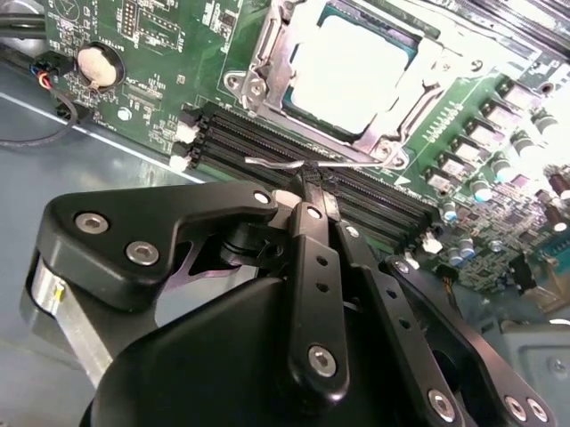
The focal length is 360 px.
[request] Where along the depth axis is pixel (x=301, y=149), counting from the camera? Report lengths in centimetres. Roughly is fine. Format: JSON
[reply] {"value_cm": 19}
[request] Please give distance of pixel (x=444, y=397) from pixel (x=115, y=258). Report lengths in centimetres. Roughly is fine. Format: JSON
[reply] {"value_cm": 7}
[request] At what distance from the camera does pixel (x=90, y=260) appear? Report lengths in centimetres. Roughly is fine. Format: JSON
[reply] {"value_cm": 7}
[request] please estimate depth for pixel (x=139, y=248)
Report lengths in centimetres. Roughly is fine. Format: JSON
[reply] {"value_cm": 7}
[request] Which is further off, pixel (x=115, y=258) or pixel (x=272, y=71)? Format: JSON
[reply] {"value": "pixel (x=272, y=71)"}
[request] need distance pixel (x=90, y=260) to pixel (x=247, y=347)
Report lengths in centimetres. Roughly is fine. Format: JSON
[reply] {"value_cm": 3}
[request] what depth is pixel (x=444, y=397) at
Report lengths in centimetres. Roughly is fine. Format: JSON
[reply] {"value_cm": 7}
